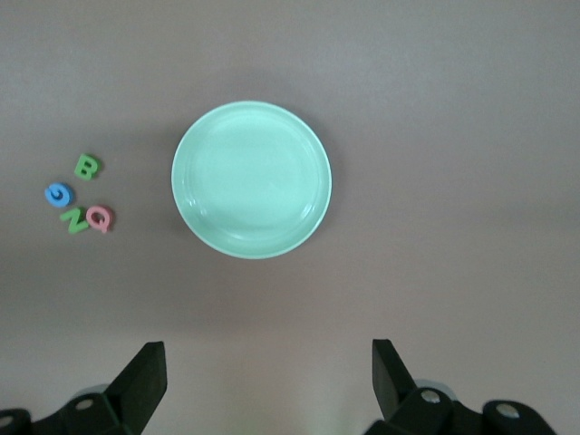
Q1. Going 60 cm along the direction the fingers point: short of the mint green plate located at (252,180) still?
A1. Nope

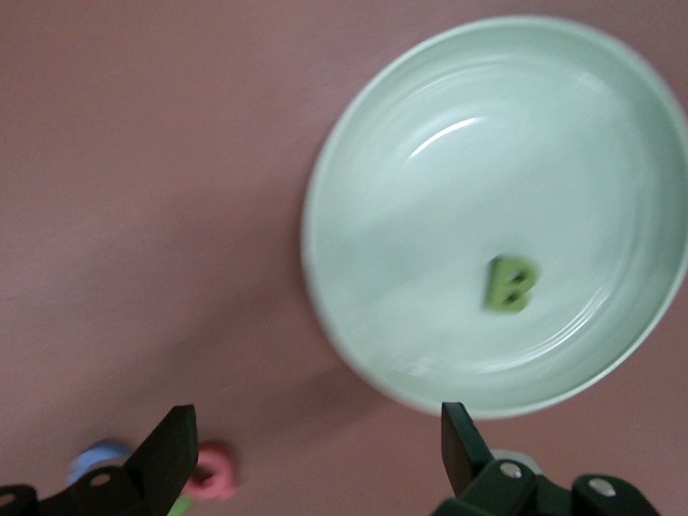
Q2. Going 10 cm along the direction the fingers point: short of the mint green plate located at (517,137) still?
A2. Nope

